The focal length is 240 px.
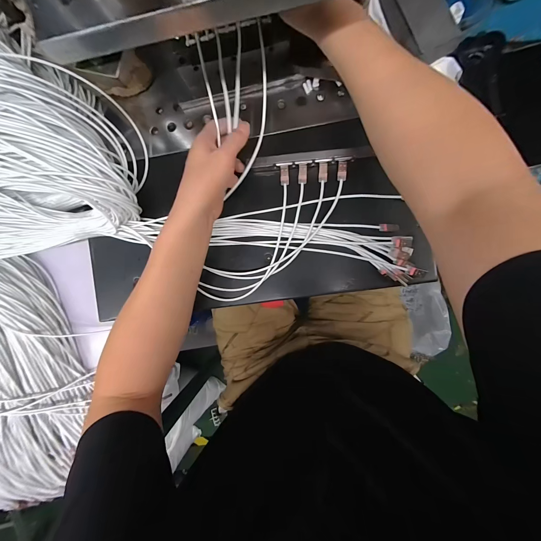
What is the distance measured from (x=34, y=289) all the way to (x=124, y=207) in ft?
0.85

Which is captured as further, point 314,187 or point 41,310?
point 41,310

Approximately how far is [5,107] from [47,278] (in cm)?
28.7

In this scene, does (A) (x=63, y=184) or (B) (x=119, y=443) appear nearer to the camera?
(B) (x=119, y=443)

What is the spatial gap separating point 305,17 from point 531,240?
1.029 ft

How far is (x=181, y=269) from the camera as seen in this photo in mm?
294

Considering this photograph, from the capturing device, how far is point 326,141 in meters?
0.47

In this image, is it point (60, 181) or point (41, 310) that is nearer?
point (60, 181)

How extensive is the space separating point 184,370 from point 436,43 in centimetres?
107.9

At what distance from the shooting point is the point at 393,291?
520 mm

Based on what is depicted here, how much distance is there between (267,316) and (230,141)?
36.3 cm

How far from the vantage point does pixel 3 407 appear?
15.37 inches

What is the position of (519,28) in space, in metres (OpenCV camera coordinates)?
(0.342, -0.332, 0.329)

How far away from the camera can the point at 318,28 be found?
266 mm

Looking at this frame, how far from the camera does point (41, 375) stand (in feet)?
1.34

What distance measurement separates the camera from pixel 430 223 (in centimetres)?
23.9

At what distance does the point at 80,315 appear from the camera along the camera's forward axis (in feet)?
1.53

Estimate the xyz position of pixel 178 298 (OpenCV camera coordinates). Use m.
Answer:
(-0.117, 0.036, 0.303)

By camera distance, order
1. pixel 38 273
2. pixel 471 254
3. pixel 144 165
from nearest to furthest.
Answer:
pixel 471 254
pixel 144 165
pixel 38 273

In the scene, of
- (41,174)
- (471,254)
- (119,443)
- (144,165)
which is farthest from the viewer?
(144,165)

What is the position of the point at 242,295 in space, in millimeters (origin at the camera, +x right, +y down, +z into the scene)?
(-44, 39, 376)

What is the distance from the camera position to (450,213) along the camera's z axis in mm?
218

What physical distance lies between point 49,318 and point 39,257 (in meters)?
0.12
